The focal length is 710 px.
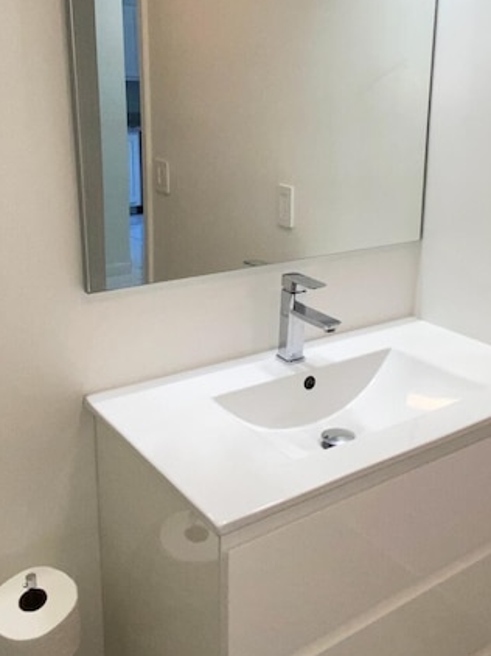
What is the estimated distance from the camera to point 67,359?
135 centimetres

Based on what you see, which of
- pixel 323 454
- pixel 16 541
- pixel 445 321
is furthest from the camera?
pixel 445 321

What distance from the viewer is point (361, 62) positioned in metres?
1.53

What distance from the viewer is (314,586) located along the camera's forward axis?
1.13 metres

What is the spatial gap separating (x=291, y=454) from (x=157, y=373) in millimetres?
341

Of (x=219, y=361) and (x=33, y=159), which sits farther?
(x=219, y=361)

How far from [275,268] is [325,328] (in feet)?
0.69

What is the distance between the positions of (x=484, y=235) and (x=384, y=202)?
246 millimetres

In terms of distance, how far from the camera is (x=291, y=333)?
1520mm

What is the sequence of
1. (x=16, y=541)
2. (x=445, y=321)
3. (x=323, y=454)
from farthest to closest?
(x=445, y=321) → (x=16, y=541) → (x=323, y=454)

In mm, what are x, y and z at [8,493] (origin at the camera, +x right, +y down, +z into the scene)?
(-424, 294, 1365)

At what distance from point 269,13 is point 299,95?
18 centimetres

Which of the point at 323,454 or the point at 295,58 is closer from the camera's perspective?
the point at 323,454

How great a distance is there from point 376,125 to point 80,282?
2.49 ft

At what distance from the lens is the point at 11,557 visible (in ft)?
4.60

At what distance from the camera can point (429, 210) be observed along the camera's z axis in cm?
168

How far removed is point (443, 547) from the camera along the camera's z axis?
4.26ft

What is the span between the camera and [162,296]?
1.42m

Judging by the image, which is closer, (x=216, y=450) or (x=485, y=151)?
(x=216, y=450)

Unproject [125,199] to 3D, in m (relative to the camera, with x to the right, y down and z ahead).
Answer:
(-0.22, -0.24, 1.32)

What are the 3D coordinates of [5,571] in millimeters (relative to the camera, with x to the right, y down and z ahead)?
(-437, 443, 1406)

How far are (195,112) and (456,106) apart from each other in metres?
0.61

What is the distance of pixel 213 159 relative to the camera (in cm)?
143
